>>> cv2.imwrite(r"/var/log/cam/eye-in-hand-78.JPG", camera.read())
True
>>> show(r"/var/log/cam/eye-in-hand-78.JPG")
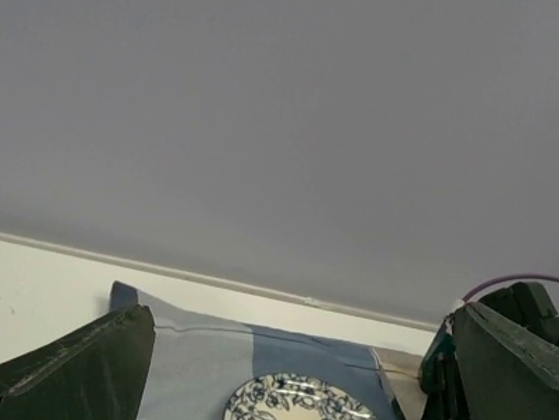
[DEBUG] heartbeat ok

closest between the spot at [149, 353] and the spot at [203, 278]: The spot at [149, 353].
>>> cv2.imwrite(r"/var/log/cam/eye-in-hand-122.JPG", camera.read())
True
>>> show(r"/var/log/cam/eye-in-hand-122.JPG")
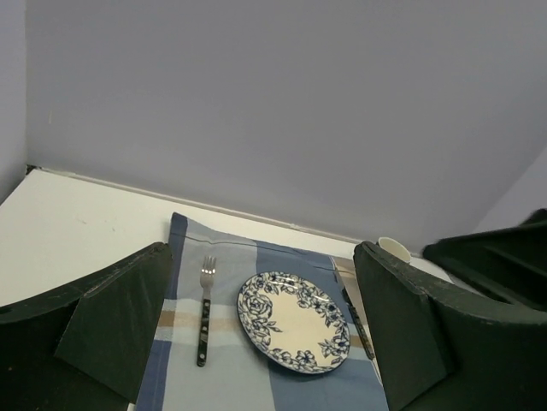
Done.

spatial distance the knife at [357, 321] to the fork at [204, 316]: 0.312 metres.
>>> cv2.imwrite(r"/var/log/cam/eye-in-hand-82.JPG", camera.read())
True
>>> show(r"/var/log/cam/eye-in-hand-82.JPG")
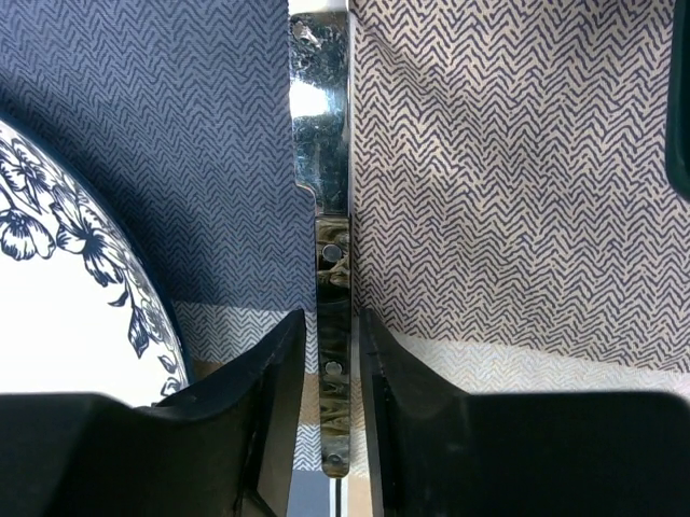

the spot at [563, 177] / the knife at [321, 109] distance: 0.073 metres.
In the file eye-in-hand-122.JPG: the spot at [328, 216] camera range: 0.901 metres.
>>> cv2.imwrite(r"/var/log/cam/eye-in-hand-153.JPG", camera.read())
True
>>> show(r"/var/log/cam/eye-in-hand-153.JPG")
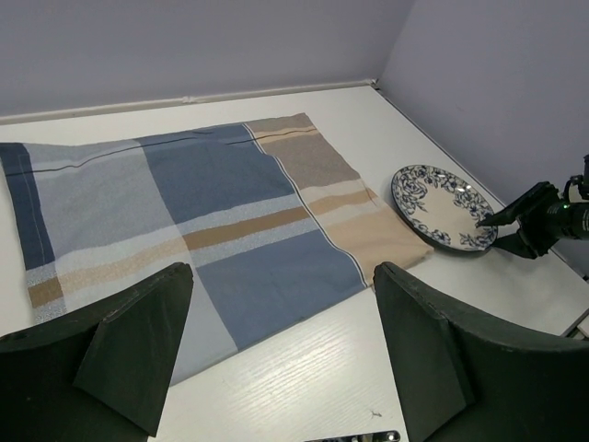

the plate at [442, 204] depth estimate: 0.696 metres.
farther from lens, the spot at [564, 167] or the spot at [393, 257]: The spot at [564, 167].
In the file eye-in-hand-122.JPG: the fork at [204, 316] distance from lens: 0.533 metres.
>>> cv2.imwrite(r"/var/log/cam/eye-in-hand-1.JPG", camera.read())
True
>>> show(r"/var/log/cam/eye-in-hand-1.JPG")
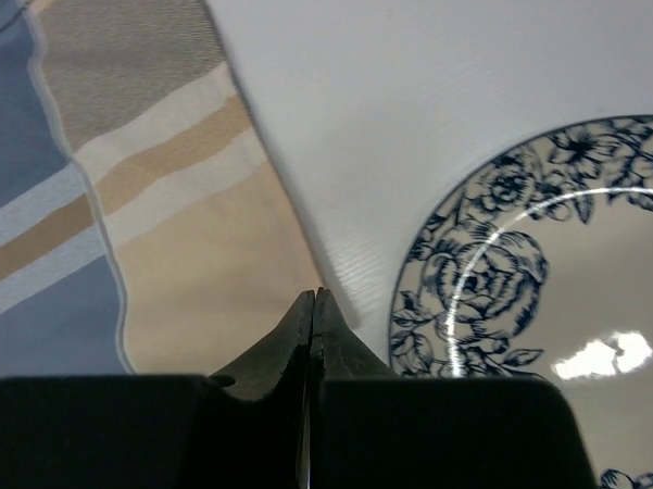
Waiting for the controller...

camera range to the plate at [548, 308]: 0.211 metres.
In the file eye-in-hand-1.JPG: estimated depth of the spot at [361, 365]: 0.084 metres.
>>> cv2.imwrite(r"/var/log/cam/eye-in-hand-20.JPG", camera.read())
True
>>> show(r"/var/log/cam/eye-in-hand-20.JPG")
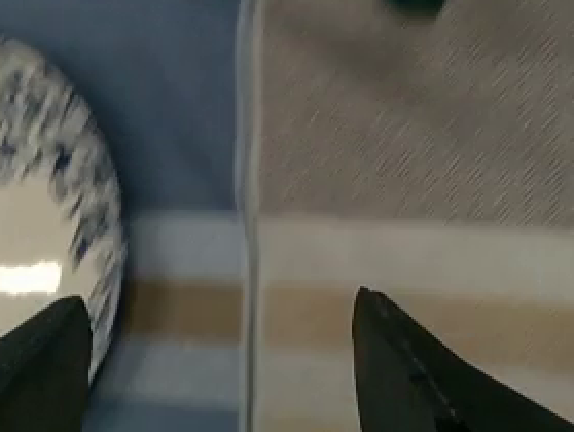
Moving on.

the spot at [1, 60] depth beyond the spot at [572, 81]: 0.063 metres.
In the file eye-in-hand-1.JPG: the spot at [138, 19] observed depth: 0.317 metres.
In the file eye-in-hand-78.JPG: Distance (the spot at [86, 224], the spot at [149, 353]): 0.677 metres.
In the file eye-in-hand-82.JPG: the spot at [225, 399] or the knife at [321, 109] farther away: The knife at [321, 109].
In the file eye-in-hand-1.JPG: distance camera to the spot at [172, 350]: 0.290 metres.
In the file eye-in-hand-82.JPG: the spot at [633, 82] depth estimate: 0.113 metres.
